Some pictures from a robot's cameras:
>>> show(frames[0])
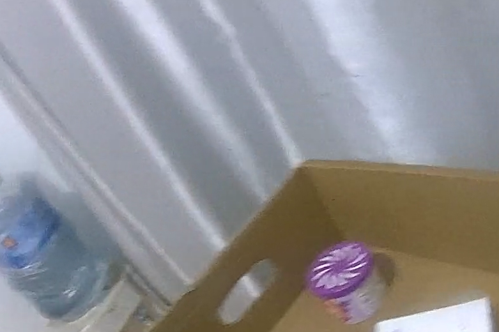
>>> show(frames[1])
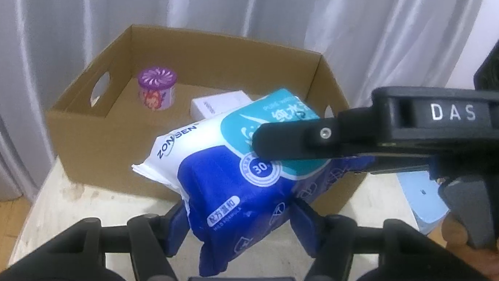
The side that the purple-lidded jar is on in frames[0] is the right.
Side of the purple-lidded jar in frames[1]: left.
